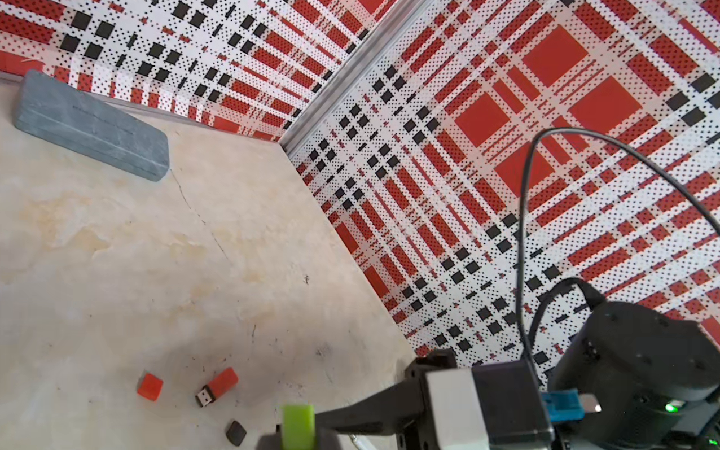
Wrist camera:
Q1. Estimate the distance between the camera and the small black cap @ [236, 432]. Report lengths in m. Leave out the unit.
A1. 0.341

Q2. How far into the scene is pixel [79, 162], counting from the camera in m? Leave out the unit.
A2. 0.377

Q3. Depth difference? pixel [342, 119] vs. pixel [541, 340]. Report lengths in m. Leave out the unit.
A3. 0.120

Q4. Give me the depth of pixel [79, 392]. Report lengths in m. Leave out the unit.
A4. 0.256

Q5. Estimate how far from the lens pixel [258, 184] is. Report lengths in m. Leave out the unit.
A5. 0.662

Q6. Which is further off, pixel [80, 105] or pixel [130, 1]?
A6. pixel [130, 1]

